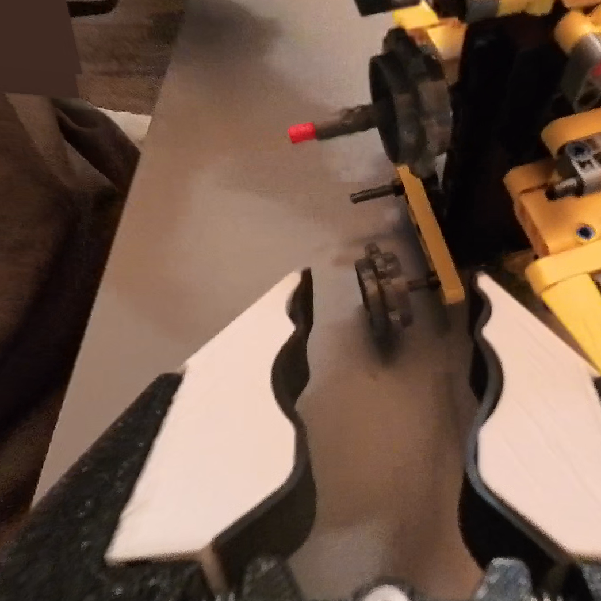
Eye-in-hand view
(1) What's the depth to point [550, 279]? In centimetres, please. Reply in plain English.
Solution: Depth: 11.5 cm.
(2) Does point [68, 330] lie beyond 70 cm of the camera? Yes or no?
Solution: no
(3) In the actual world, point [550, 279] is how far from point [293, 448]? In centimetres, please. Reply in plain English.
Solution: It comes to 8.4 cm.
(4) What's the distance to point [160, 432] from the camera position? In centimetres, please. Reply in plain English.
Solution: Roughly 8.5 cm from the viewpoint.
